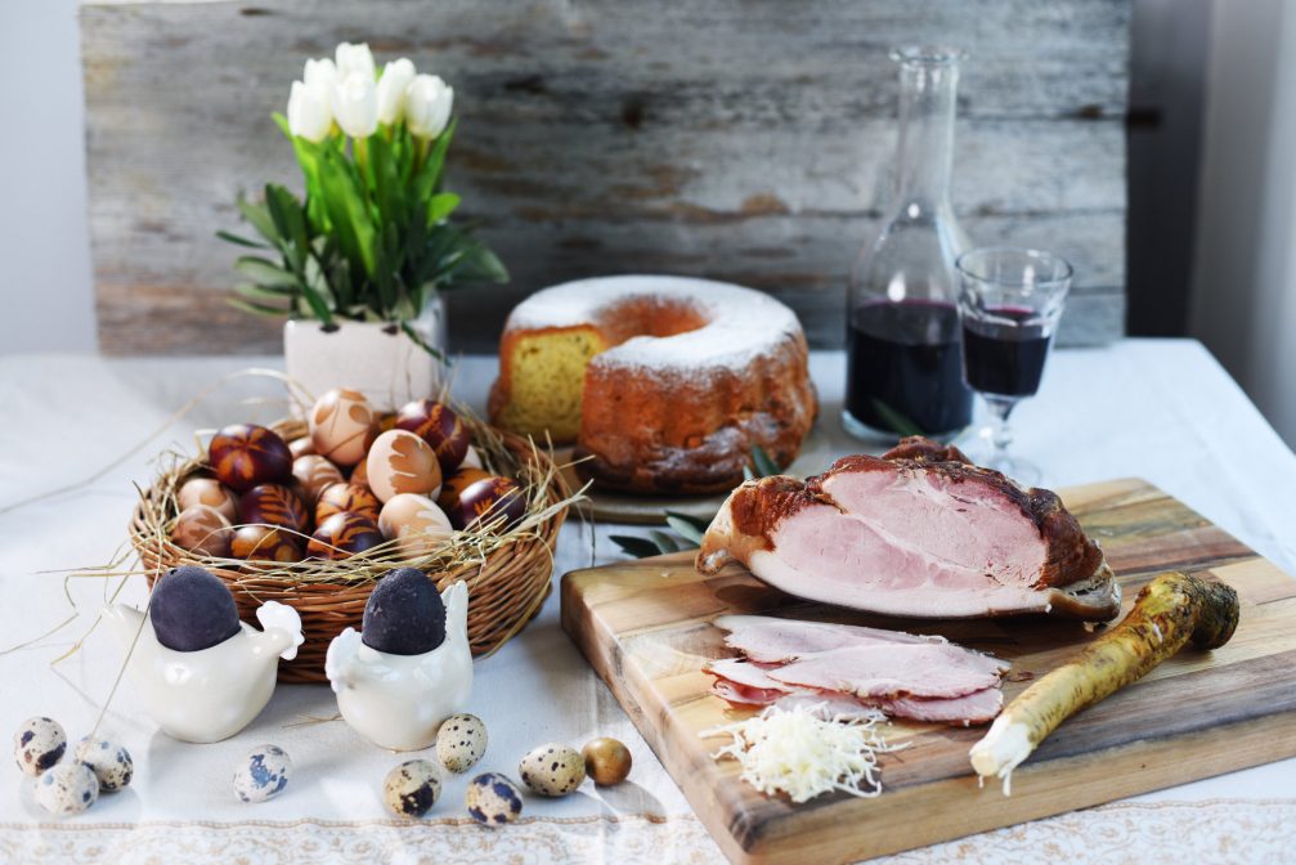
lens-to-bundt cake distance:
5 ft
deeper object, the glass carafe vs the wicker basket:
the glass carafe
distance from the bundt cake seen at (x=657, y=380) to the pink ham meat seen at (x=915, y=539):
1 ft
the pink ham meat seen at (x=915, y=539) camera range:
4 ft
